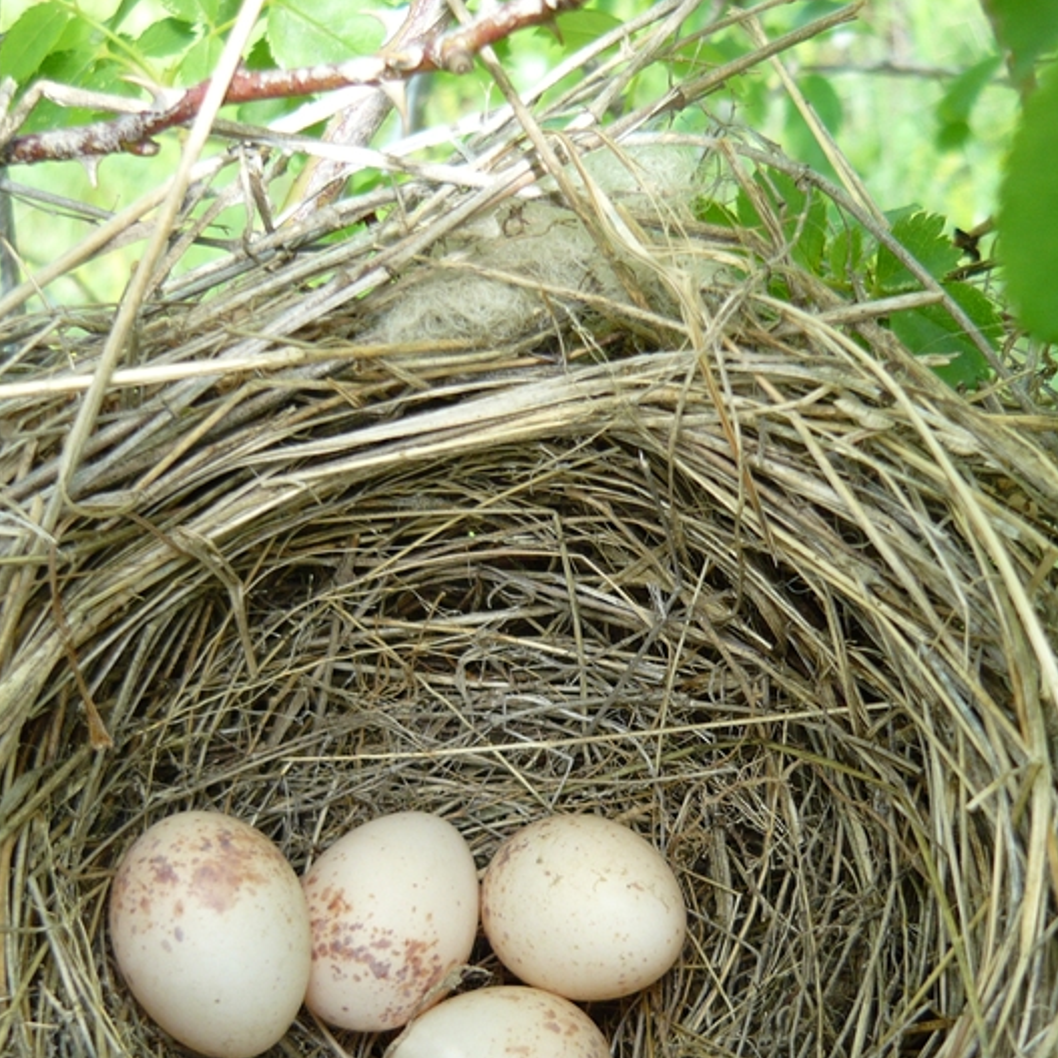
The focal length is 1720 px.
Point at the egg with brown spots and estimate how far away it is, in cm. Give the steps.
Pixel: (211, 932)
Edges: (173, 816), (251, 1054)
Size in the image = √((251 − 173)² + (1054 − 816)²) = 250 px
Real size ≈ 2.3 cm
Distance from the camera = focal length × real size ÷ size in the image = 1720 × 2.3 ÷ 250 = 15.8 cm
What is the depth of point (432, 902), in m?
0.170
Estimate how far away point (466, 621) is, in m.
0.176
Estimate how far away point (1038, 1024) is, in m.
0.133
